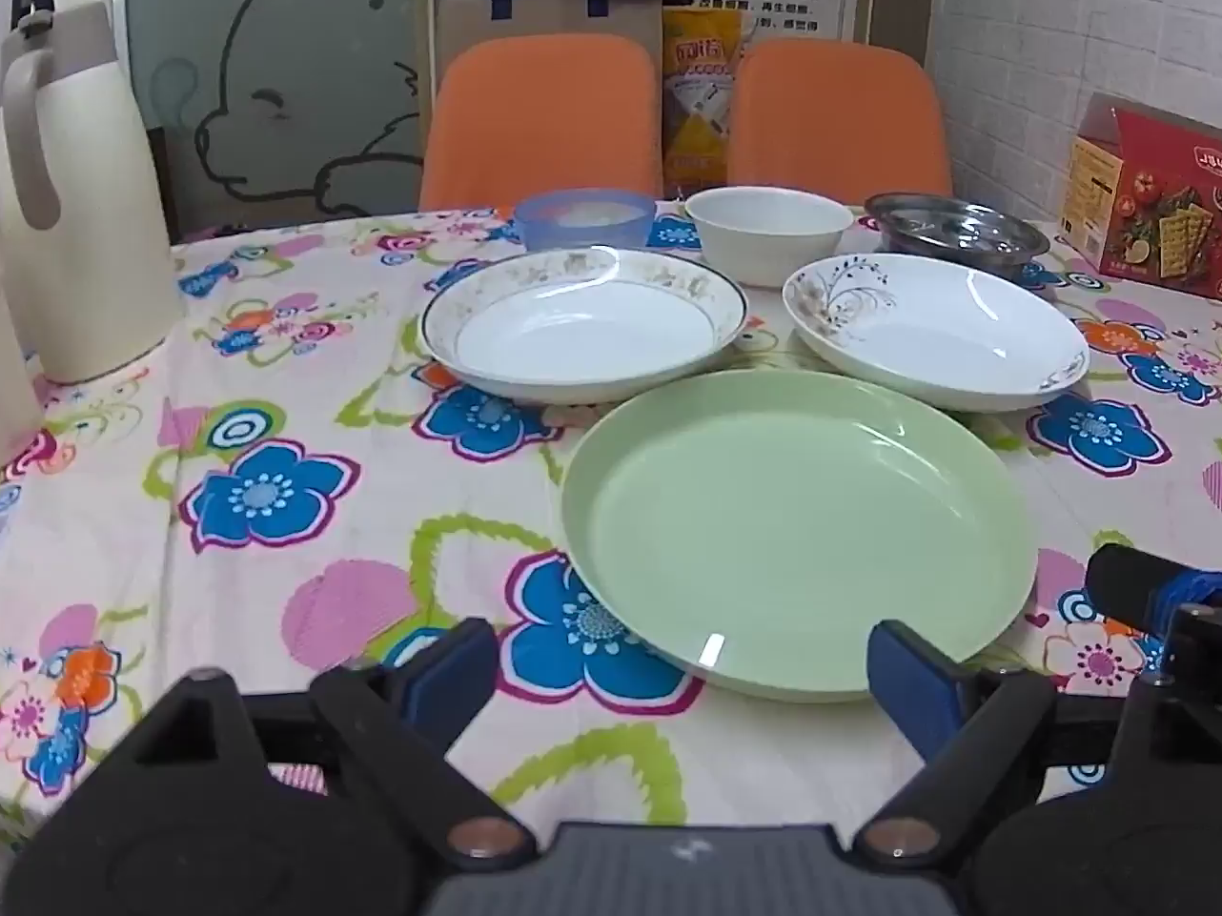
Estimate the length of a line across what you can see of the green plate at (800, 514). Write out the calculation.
True size: about 17.8 cm
Edges: (561, 507), (1035, 564)
Size in pixels = sqrt((1035 - 561)^2 + (564 - 507)^2) = 477 px
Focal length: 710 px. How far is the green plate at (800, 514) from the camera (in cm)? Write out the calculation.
Distance = focal length * true size / size in pixels = 710 * 17.8 / 477 = 26.5 cm
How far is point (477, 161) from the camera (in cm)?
96.5
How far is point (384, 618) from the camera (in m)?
0.23
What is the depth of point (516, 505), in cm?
28.3
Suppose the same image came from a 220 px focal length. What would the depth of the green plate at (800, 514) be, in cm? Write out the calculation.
Distance = focal length * true size / size in pixels = 220 * 17.8 / 477 = 8.2 cm
